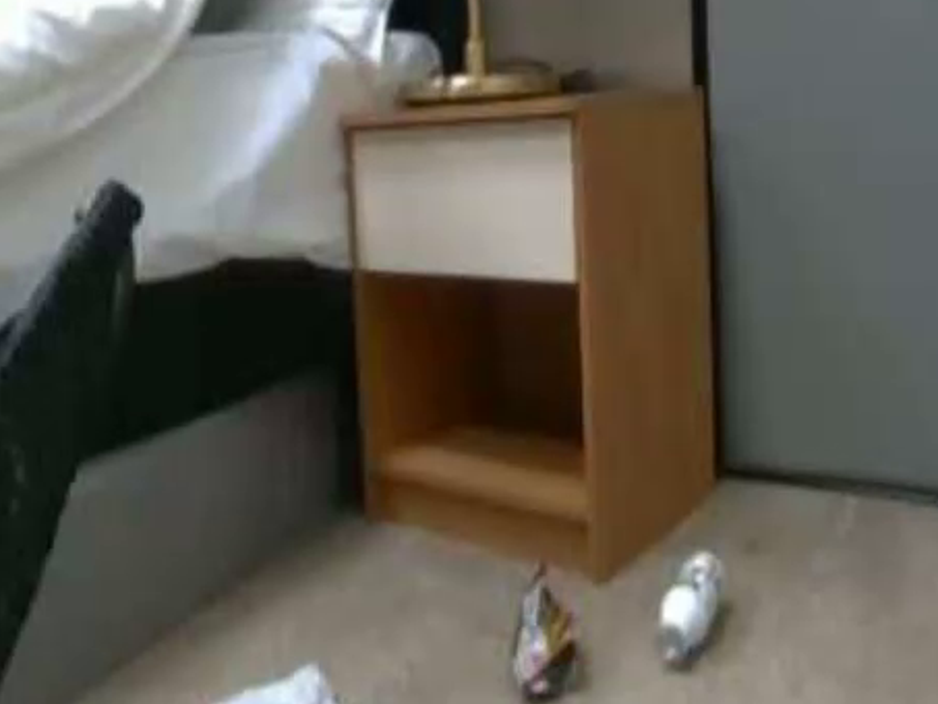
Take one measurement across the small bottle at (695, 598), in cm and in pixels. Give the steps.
Physical span ~ 10.8 cm
Edges: (665, 659), (716, 558)
Span in pixels = sqrt((716 - 665)**2 + (659 - 558)**2) = 113 px
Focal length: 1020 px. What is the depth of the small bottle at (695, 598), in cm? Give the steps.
Distance from the camera = focal length * physical span / span in pixels = 1020 * 10.8 / 113 = 97.5 cm
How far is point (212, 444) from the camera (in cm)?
122.0
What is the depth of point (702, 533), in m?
1.288
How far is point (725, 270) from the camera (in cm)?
143.5
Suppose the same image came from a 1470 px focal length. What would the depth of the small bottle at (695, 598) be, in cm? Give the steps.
Distance from the camera = focal length * physical span / span in pixels = 1470 * 10.8 / 113 = 140.5 cm
